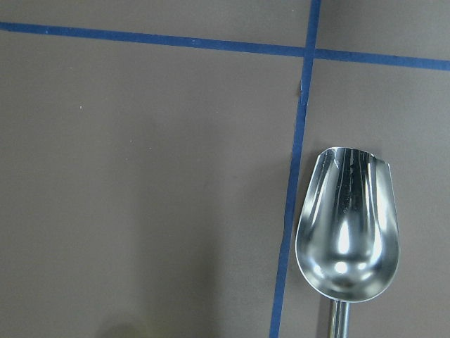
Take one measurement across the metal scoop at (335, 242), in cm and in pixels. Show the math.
Physical size ≈ 9.9 cm
Edges: (296, 242), (398, 242)
Size in pixels = 398 - 296 = 102 px
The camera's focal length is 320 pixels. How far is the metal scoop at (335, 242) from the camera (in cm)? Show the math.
Distance from the camera = focal length × physical size / size in pixels = 320 × 9.9 / 102 = 31.1 cm
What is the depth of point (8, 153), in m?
0.368
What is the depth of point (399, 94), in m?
0.337
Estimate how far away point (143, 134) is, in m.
0.357
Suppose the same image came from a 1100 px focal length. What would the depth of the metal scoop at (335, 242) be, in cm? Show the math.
Distance from the camera = focal length × physical size / size in pixels = 1100 × 9.9 / 102 = 106.8 cm
